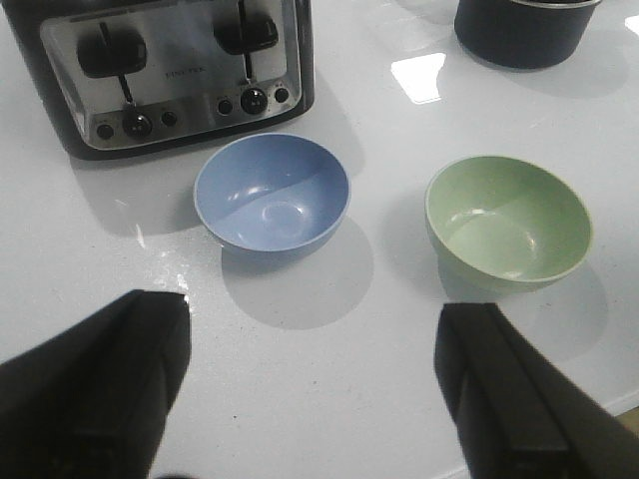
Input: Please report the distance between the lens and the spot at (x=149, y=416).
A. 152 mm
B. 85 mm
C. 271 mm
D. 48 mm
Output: B
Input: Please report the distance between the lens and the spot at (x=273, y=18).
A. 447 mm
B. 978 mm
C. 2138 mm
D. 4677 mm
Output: A
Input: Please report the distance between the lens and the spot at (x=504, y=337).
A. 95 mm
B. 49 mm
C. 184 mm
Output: A
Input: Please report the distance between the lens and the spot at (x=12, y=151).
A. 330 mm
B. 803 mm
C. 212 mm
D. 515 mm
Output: D
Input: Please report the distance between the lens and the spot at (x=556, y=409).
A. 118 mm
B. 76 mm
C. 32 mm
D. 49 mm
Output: B
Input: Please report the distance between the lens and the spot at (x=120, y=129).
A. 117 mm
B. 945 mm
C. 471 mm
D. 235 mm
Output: C
